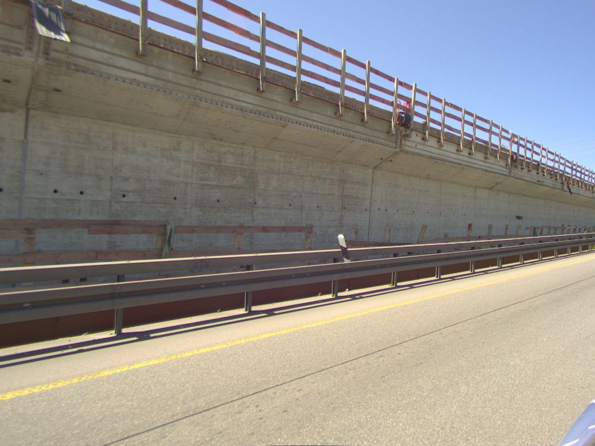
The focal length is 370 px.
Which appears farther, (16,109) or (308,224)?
(308,224)

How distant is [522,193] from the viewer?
22.7 metres

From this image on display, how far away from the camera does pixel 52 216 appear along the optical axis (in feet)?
23.8

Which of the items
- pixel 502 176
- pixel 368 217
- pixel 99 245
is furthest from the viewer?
pixel 502 176

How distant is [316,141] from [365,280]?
4.11m

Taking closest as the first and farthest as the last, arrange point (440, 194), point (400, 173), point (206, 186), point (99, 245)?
point (99, 245)
point (206, 186)
point (400, 173)
point (440, 194)

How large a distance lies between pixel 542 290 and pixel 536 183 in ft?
55.3

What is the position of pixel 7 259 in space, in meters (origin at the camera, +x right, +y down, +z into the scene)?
(-4.29, 0.52, 5.59)

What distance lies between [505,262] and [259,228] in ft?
35.4

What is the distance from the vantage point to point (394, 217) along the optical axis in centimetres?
1413

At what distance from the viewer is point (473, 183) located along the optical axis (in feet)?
59.7

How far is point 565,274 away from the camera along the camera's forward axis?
10.5 m

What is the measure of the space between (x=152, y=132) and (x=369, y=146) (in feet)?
21.6

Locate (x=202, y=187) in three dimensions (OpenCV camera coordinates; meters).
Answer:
(-2.33, -0.83, 9.13)

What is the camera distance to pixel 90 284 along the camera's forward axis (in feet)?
20.6

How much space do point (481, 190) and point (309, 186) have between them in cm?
1195

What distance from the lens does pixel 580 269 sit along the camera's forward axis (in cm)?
1132

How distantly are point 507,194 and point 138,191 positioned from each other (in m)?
20.4

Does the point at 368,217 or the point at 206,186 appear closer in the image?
the point at 206,186

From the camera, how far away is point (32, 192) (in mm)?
7038

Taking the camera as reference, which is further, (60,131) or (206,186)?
(206,186)

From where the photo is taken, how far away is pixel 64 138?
7.30 meters

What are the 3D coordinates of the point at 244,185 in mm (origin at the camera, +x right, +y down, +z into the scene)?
(-1419, -967, 9872)
